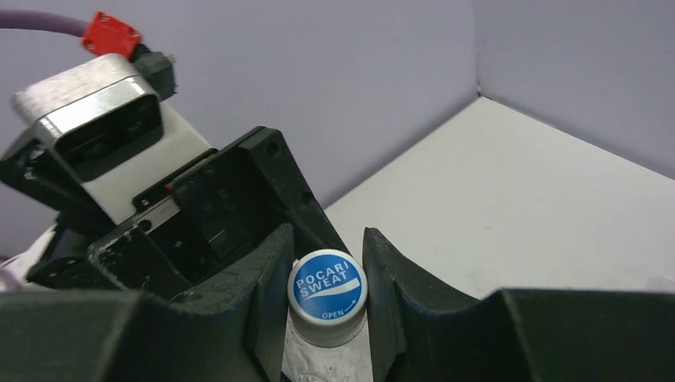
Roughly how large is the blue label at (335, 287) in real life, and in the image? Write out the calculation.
Actual span ≈ 2.4 cm
Edge pixels: (294, 287), (361, 287)
Span in the image = 361 - 294 = 67 px
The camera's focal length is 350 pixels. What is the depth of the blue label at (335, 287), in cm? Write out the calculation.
Depth = focal length · actual span / span in the image = 350 · 2.4 / 67 = 12.5 cm
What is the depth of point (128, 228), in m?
0.146
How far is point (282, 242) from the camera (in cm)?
12.2
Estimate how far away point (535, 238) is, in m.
0.611
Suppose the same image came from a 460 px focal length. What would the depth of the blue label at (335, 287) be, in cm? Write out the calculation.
Depth = focal length · actual span / span in the image = 460 · 2.4 / 67 = 16.5 cm
